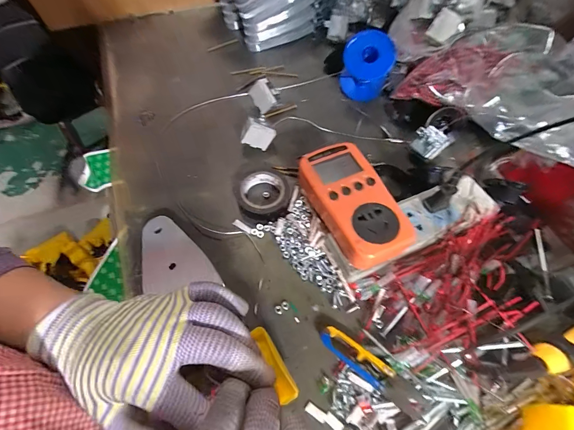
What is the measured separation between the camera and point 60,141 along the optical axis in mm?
1276

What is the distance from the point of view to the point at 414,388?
243 millimetres

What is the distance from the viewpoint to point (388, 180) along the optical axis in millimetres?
359

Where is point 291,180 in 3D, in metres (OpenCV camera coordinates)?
(0.006, -0.044, 0.355)

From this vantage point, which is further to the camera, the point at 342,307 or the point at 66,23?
the point at 66,23

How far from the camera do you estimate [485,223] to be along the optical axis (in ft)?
0.956

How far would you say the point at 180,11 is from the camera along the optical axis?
513mm

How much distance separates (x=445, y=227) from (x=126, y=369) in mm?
300

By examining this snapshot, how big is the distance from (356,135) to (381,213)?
0.556ft

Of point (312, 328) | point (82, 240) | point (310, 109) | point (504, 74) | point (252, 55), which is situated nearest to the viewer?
point (312, 328)

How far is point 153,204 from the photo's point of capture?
336 mm

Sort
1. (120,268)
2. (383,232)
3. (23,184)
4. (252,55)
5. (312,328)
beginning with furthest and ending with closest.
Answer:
1. (23,184)
2. (252,55)
3. (120,268)
4. (312,328)
5. (383,232)

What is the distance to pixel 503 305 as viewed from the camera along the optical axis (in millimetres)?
249

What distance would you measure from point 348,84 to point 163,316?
1.330ft

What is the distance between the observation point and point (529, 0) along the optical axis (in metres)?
0.362

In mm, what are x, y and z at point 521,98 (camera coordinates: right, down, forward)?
(282, -141, 339)

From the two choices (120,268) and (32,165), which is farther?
(32,165)

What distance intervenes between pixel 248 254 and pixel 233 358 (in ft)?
0.421

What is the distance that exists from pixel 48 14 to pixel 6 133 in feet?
4.218

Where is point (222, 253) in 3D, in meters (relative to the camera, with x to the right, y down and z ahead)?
(-0.071, 0.043, 0.311)

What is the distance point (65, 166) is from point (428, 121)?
4.859 ft

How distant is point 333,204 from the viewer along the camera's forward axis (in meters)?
0.264

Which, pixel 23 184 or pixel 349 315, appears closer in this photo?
pixel 349 315
